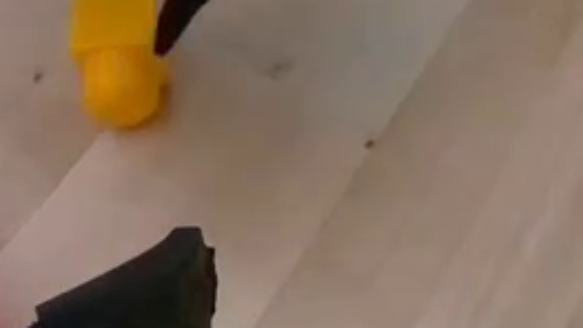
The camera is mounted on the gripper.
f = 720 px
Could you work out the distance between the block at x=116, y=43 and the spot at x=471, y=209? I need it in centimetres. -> ~14.8 centimetres
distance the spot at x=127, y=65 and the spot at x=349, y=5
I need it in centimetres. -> Just about 10.2 centimetres.
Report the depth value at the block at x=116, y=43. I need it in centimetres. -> I'd estimate 27.5 centimetres.
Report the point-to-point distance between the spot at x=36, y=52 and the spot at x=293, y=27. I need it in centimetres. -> approx 10.9 centimetres
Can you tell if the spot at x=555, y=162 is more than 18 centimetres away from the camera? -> Yep
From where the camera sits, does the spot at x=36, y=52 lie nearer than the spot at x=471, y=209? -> Nope
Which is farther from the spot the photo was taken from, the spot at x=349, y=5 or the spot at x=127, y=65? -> The spot at x=349, y=5, it's more distant.
